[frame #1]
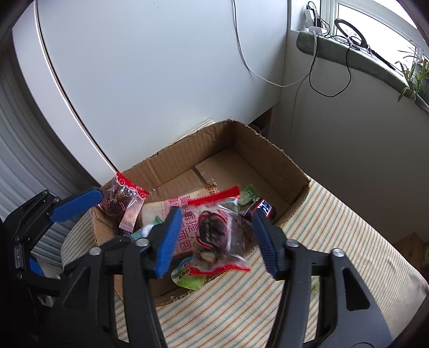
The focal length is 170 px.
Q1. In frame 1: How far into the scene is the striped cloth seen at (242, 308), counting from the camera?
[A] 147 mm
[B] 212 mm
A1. [A] 147 mm

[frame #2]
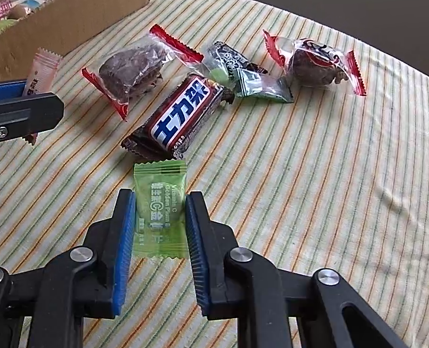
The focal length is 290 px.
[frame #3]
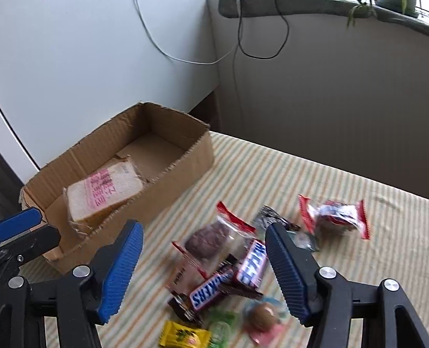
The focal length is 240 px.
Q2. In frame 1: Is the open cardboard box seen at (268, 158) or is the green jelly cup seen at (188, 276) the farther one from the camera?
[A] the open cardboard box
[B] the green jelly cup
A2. [A] the open cardboard box

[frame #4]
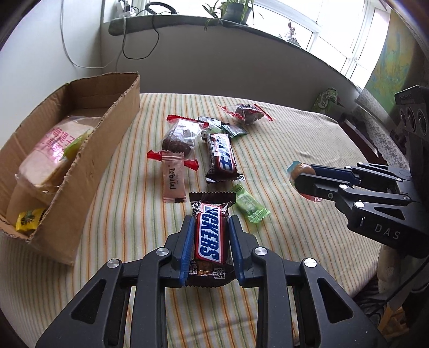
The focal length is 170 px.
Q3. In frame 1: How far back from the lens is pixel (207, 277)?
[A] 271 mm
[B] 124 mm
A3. [B] 124 mm

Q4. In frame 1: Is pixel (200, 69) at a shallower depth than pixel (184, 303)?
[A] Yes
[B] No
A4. [B] No

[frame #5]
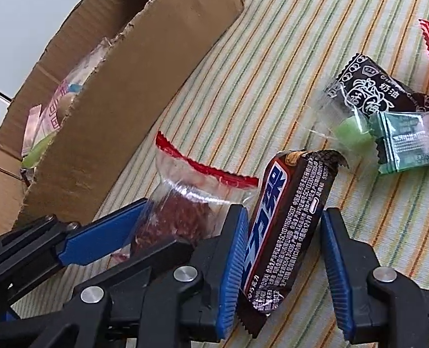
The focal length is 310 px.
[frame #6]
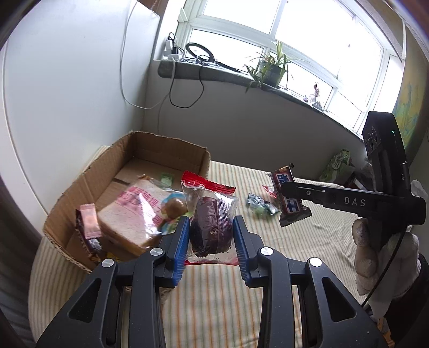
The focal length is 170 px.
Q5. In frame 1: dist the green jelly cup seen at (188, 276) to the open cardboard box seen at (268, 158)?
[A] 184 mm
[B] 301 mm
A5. [A] 184 mm

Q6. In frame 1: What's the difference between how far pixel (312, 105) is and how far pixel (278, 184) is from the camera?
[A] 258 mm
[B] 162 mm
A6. [A] 258 mm

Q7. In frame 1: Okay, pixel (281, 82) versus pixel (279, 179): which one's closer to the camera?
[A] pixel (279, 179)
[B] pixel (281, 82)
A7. [A] pixel (279, 179)

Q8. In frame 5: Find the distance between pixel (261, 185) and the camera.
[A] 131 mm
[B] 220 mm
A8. [A] 131 mm

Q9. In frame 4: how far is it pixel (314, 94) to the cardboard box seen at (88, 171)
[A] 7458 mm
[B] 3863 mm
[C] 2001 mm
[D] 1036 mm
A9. [D] 1036 mm

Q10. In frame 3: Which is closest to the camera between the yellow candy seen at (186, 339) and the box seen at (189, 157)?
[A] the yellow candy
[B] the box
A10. [A] the yellow candy

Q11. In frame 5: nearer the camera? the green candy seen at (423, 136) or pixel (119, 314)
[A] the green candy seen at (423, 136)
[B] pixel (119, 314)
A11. [B] pixel (119, 314)

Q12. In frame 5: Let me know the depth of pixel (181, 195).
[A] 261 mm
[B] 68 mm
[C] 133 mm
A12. [C] 133 mm

